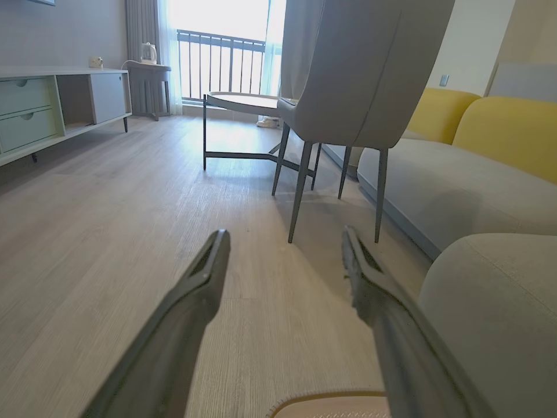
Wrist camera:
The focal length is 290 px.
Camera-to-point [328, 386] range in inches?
25.1

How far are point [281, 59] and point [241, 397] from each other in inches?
138.9

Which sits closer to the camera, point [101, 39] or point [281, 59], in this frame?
point [101, 39]

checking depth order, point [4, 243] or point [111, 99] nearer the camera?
point [4, 243]

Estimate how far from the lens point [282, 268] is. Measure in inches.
40.0

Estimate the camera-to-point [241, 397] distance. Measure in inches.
24.0

